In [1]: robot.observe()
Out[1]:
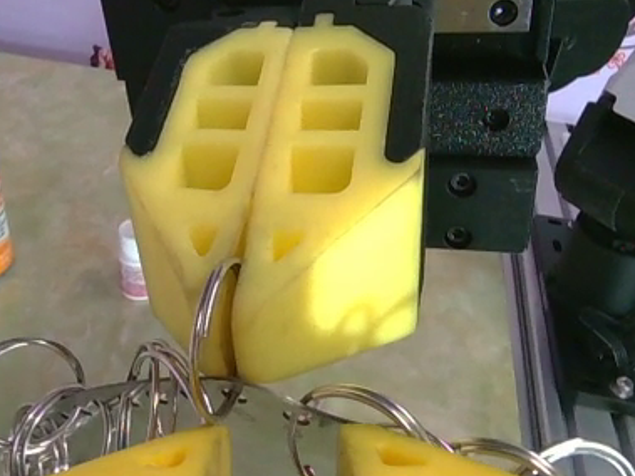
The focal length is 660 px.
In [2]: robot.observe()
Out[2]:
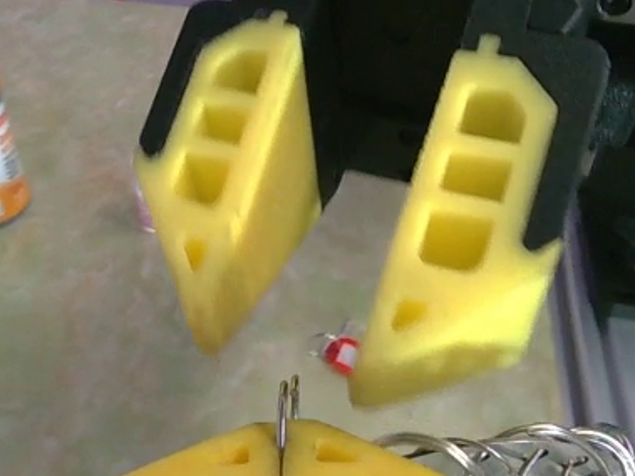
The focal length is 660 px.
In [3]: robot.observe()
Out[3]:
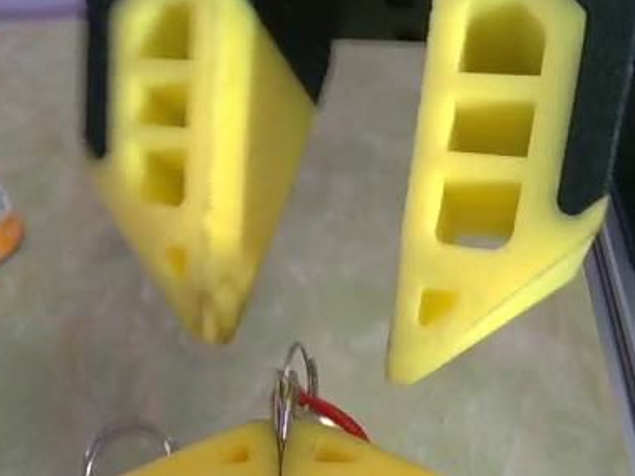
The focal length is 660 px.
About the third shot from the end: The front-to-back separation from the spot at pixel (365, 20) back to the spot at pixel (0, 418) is 9.1 inches.
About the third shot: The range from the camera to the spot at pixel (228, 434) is 3.3 inches.
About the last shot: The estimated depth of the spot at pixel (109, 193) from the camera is 4.3 inches.
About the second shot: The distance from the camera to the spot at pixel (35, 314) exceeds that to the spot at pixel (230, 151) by 9.9 inches.
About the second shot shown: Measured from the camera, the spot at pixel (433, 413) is 13.6 inches away.
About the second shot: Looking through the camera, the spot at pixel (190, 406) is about 13.3 inches away.
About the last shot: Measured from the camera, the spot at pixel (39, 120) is 21.5 inches away.
